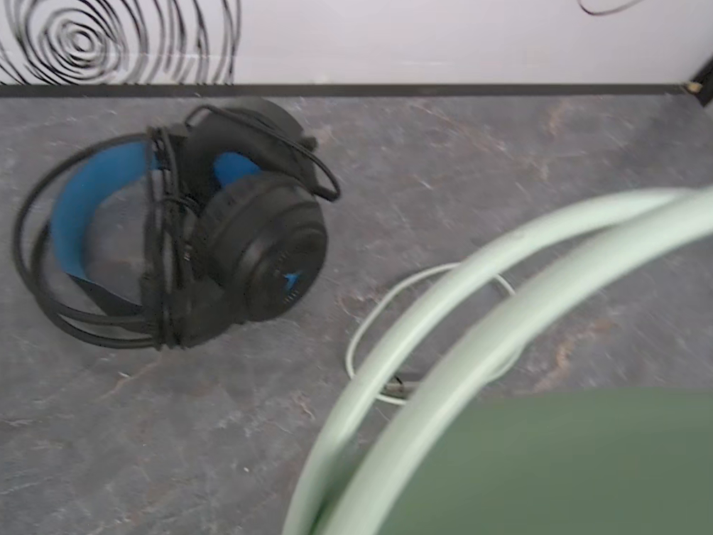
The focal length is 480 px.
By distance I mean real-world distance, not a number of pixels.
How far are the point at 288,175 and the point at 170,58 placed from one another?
0.834 feet

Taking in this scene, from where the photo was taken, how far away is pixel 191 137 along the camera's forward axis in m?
0.351

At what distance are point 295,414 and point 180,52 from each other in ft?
1.188

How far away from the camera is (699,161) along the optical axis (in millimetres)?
611

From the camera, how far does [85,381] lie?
0.997ft

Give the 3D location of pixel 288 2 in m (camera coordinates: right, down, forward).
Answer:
(-0.070, -0.236, 0.482)

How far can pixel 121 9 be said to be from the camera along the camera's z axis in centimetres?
43.8

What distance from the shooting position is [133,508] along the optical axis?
27.3 cm

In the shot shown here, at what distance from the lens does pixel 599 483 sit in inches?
2.79

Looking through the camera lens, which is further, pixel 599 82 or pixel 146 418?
pixel 599 82

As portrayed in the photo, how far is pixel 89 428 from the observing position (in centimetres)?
28.9

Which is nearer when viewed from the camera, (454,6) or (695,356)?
(695,356)

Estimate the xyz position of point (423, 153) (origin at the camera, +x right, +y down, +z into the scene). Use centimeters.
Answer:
(6.3, -10.4, 50.6)

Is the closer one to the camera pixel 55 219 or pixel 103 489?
pixel 103 489

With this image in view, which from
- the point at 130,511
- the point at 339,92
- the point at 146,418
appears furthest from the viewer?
the point at 339,92

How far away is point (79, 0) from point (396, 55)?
1.050 feet

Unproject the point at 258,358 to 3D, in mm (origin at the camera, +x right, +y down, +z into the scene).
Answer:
(-75, 65, 348)

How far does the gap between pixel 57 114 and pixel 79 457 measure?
0.296 metres

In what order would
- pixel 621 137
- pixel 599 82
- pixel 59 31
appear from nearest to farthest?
1. pixel 59 31
2. pixel 621 137
3. pixel 599 82

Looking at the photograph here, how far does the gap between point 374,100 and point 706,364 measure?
38.5 cm

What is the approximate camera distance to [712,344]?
0.470 metres

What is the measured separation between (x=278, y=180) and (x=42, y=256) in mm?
198

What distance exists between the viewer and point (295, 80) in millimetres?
545
